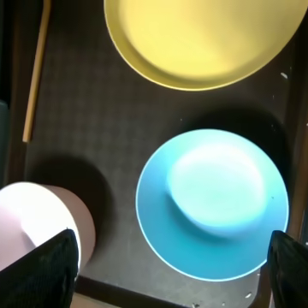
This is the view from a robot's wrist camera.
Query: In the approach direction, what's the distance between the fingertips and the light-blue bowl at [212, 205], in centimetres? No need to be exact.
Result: 15 cm
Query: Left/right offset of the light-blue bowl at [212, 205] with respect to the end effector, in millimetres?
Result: 40 mm right
